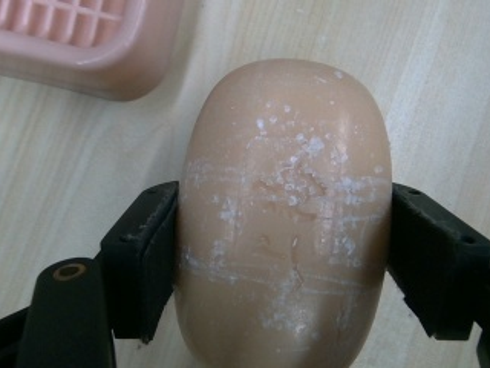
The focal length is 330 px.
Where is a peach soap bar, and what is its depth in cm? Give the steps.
Location: (287, 184)
Endpoints: (178, 210), (389, 218)
Span in the image = sqrt((389 - 178)^2 + (218 - 210)^2) = 211 px
True span ≈ 5.1 cm
Distance = focal length * true span / span in the image = 330 * 5.1 / 211 = 8.0 cm
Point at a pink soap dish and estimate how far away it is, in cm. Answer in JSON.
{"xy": [91, 46], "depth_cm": 11.3}
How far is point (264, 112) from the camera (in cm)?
7.6
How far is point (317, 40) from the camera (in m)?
0.145
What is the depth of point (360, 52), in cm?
14.5
